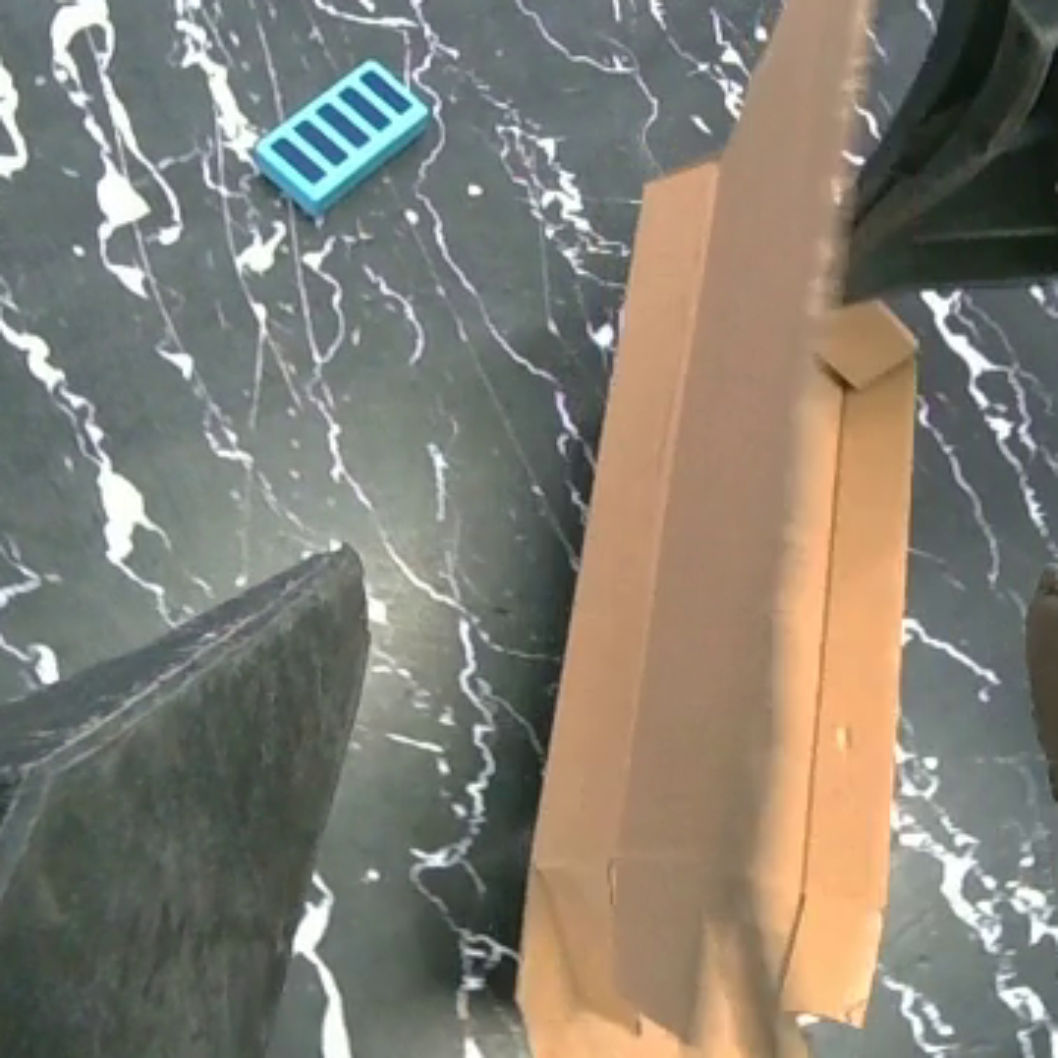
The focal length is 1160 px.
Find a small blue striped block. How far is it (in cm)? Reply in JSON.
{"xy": [366, 116], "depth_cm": 41.6}
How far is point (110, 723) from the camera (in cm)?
8.9
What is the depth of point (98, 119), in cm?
39.8
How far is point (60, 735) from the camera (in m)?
0.09
